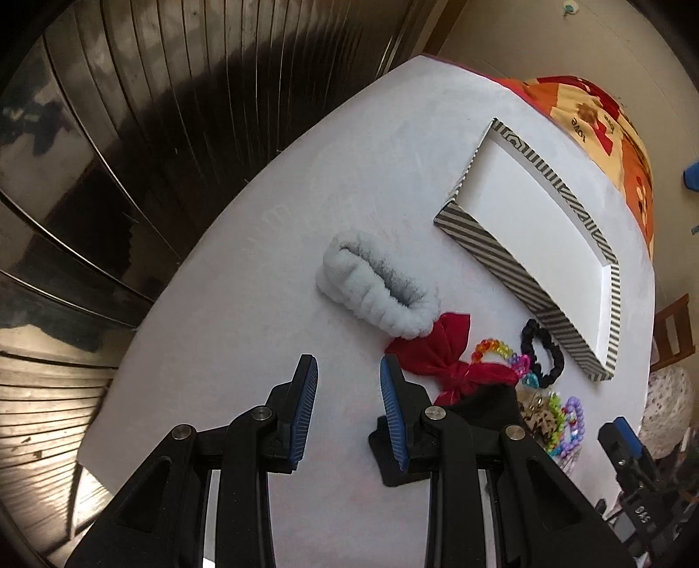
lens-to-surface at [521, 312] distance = 23.5 centimetres
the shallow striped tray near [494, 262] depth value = 22.2 centimetres
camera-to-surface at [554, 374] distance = 20.9 centimetres
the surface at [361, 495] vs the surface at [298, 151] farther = the surface at [298, 151]
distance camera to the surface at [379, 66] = 44.9 centimetres
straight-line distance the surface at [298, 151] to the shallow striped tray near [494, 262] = 20.8 centimetres
